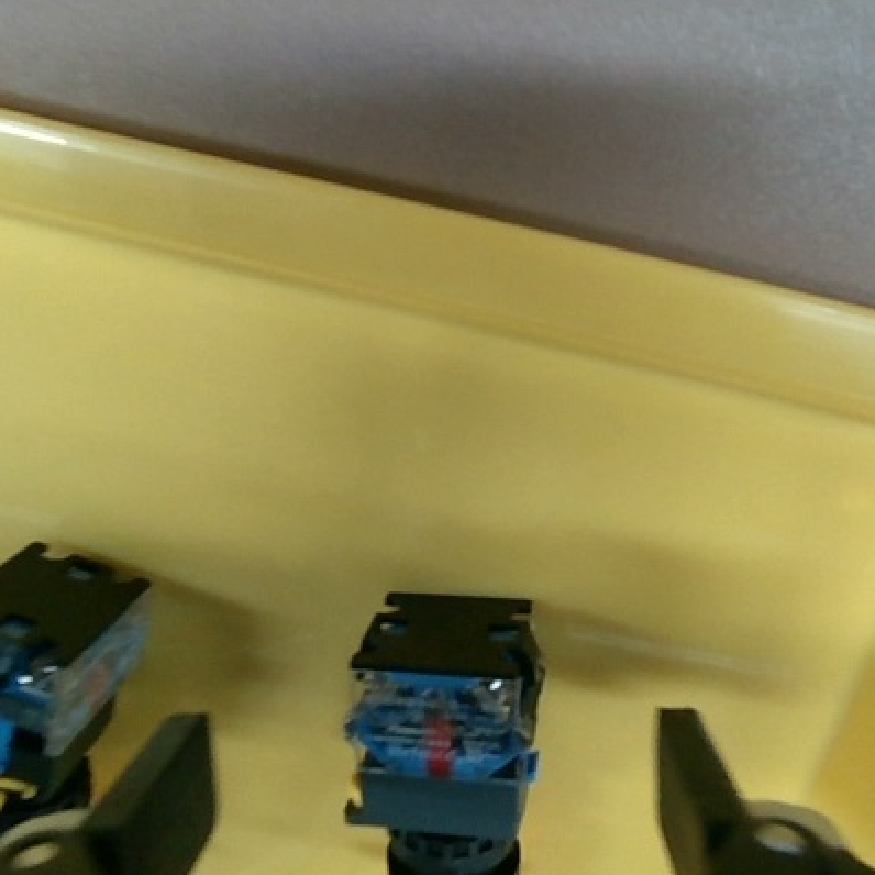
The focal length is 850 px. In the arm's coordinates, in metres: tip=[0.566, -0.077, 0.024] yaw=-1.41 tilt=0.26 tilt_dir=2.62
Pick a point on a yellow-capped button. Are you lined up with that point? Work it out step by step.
Yellow-capped button: pixel (445, 748)
Going straight down, the gripper lands at: (435, 741)
Gap right in the picture ≈ 0.002 m
Gap up in the picture ≈ 0.001 m
Picture right, in the arm's axes = (cos(yaw), sin(yaw)) = (cos(-1.41), sin(-1.41)) = (0.160, -0.987)
Picture up, in the arm's axes = (-sin(yaw), cos(yaw)) = (0.987, 0.160)
Move = gap right * picture right + gap up * picture up = 0.002 * (0.160, -0.987) + 0.001 * (0.987, 0.160) = (0.001, -0.002) m
Target = tip + move = (0.566, -0.077) + (0.001, -0.002) = (0.567, -0.079) m
Length of the move = sqrt(0.001^2 + (-0.002)^2) = 0.002 m
Lined up (within 0.02 m)? 0.002 < 0.02, so yes
